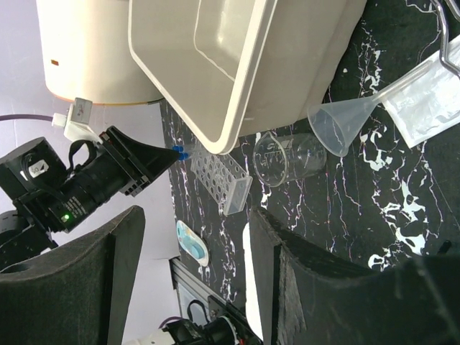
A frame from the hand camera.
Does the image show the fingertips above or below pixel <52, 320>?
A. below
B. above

B. above

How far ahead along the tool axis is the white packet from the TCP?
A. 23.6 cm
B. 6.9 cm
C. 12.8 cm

C. 12.8 cm

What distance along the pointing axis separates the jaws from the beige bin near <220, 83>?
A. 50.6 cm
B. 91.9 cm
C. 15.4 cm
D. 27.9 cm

D. 27.9 cm

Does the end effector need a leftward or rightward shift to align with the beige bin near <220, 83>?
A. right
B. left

A. right

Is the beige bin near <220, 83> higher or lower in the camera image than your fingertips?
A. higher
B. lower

A. higher

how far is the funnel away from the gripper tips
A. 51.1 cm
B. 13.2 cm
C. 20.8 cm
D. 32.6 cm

C. 20.8 cm

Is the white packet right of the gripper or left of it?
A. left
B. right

B. right

